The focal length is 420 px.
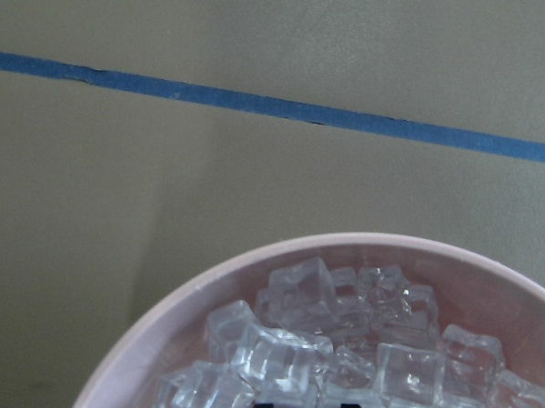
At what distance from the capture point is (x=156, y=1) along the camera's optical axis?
9.11 inches

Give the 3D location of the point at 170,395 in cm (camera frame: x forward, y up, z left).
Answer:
(17.3, -7.9, 4.2)

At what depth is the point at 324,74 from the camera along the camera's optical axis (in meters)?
0.229

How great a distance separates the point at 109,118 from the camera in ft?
0.756

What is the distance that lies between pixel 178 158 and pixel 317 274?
0.104 metres

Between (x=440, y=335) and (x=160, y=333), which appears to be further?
(x=440, y=335)

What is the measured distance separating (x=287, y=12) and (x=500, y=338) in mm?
191

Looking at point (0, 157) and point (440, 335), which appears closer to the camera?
point (440, 335)

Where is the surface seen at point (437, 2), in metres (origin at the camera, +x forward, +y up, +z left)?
(0.229, 0.110, -0.090)

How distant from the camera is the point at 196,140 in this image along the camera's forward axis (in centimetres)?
22.9

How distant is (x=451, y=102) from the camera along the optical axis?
0.746ft

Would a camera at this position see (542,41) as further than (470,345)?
Yes

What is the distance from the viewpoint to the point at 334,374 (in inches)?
6.81

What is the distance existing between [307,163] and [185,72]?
8.4 centimetres

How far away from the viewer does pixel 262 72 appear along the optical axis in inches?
9.03

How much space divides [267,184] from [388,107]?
77 mm

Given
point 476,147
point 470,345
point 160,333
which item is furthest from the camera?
point 476,147

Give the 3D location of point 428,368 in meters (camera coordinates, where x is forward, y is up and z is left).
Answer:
(0.174, -0.068, -0.065)

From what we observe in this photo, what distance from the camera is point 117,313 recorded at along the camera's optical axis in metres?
0.229

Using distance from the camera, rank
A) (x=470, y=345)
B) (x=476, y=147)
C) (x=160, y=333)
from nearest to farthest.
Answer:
(x=160, y=333) < (x=470, y=345) < (x=476, y=147)

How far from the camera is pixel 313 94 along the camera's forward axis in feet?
0.750

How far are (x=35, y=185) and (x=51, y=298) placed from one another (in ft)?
0.205

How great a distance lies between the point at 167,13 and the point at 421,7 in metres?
0.139
